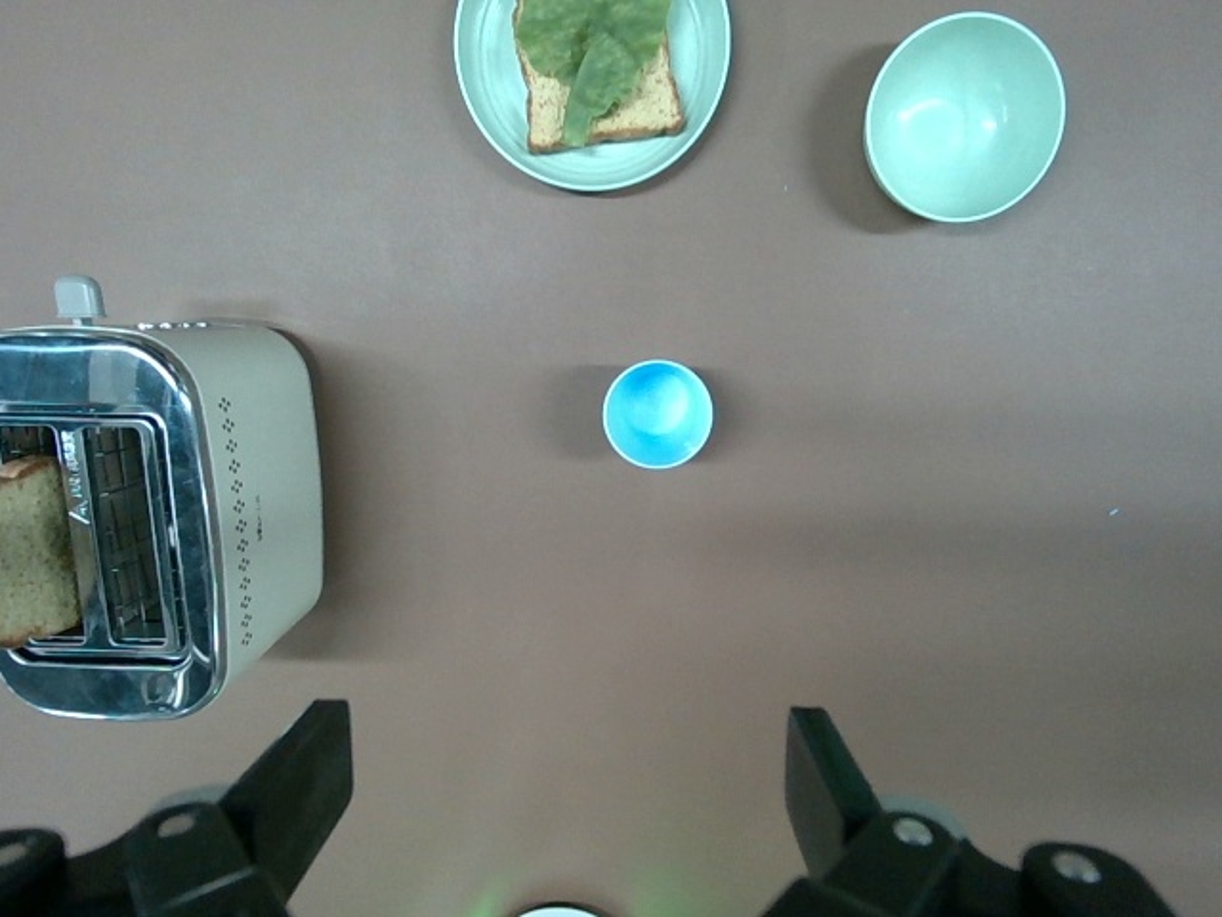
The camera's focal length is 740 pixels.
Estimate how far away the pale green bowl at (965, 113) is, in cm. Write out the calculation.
True span ≈ 13.2 cm
Edges: (865, 116), (1064, 116)
Span in the image = 1064 − 865 = 199 px
Depth = focal length × true span / span in the image = 740 × 13.2 / 199 = 49.1 cm
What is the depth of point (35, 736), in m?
0.684
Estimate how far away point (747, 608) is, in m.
0.638
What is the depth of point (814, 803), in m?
0.128
